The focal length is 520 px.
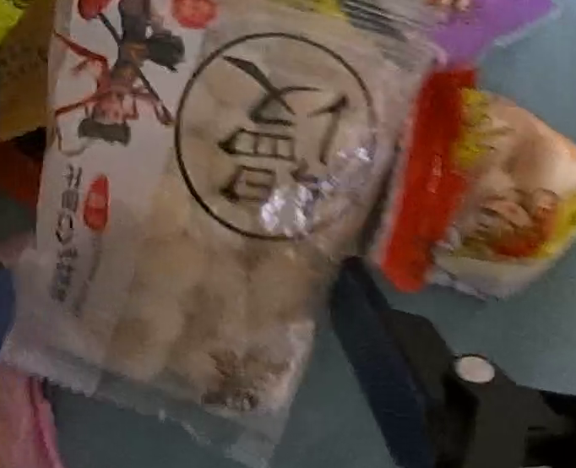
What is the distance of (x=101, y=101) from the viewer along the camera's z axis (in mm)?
93

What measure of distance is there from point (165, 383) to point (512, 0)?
13.7cm

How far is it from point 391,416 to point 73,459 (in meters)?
0.10

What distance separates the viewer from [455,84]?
0.12 metres

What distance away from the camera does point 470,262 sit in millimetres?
115

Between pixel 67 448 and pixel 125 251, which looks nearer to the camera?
pixel 125 251

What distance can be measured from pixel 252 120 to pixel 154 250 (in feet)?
0.11

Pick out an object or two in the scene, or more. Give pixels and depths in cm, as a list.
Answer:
- white rice-cracker bag [203, 163]: 9.8 cm

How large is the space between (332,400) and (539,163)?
0.256 feet

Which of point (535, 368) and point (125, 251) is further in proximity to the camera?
point (535, 368)

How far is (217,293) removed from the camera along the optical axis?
0.10 m

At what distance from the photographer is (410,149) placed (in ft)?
0.37

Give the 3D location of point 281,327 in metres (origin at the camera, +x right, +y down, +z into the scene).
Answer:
(-0.001, 0.020, 0.108)

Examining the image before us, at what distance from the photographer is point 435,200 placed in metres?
0.11

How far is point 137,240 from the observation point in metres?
0.10

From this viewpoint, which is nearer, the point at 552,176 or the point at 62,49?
the point at 62,49

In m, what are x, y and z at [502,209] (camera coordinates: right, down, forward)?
(0.049, -0.004, 0.112)

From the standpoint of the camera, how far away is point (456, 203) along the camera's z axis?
11.2 cm
